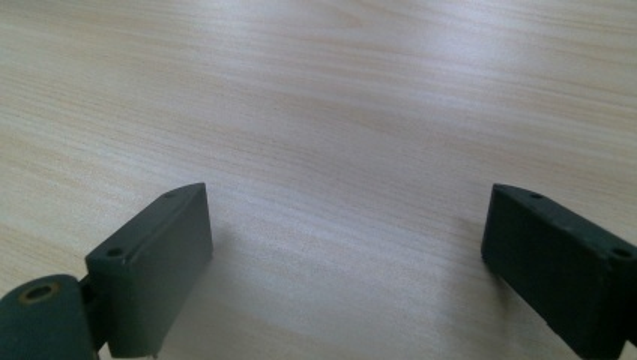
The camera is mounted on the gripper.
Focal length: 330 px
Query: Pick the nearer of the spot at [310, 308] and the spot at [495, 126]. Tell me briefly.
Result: It looks like the spot at [310, 308] is nearer.
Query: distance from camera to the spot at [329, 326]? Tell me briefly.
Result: Looks like 91 millimeters.
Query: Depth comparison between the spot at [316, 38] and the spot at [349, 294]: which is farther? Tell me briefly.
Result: Farther: the spot at [316, 38]
